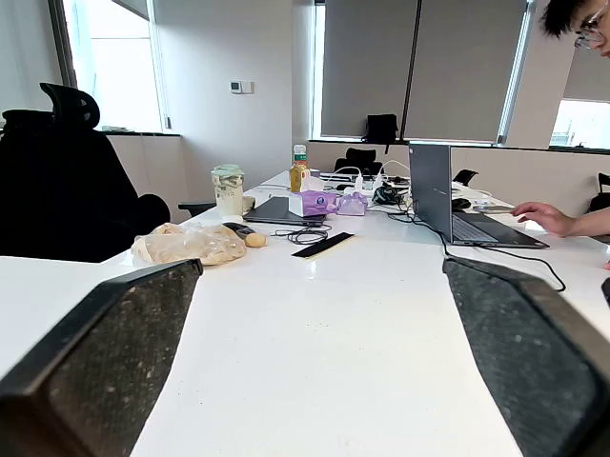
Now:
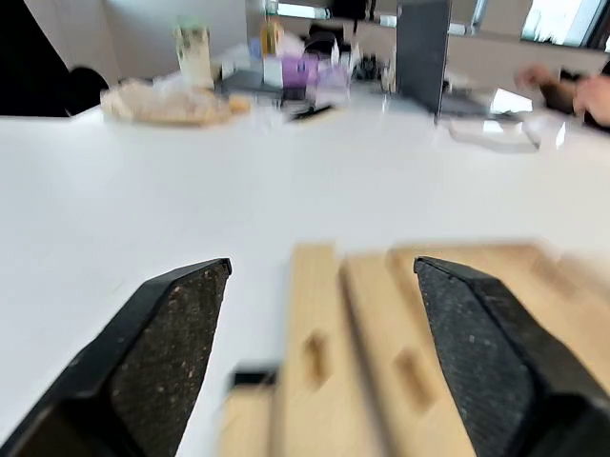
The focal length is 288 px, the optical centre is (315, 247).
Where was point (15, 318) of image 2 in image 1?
out of view
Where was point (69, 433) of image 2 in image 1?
on the gripper
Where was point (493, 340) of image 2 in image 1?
on the gripper
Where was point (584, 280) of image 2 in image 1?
out of view
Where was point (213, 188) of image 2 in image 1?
hidden
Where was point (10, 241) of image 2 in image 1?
out of view
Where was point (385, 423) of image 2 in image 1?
out of view
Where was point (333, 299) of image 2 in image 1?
out of view
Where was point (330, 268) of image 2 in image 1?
out of view
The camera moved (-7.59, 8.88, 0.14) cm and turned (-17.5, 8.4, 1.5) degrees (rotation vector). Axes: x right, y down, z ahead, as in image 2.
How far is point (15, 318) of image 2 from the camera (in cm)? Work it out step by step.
Same point in image 1: out of view, so can't triangulate
Depth ≈ 17.6 cm
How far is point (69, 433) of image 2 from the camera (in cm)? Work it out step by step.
Same point in image 1: it moves with the camera, so can't triangulate
Depth ≈ 4.5 cm
